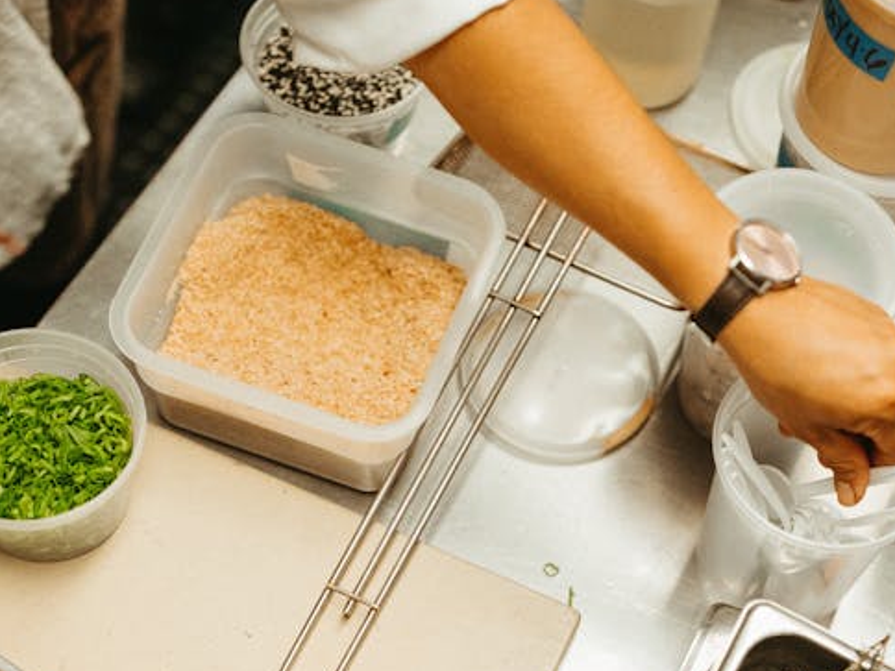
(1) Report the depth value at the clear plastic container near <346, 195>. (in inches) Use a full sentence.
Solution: The distance from the camera to the clear plastic container near <346, 195> is 36.8 inches.
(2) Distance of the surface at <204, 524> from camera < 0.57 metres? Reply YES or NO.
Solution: NO
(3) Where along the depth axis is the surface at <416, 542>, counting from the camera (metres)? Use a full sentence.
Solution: The surface at <416, 542> is at a depth of 0.882 metres.
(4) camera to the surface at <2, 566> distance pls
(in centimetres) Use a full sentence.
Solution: The camera sees the surface at <2, 566> at a depth of 86.5 centimetres.
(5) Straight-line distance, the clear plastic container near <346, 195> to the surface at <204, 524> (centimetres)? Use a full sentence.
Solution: The 3D distance between the clear plastic container near <346, 195> and the surface at <204, 524> comes to 19.6 centimetres.
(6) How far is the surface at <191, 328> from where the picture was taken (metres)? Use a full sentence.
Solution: The camera sees the surface at <191, 328> at a depth of 0.882 metres.
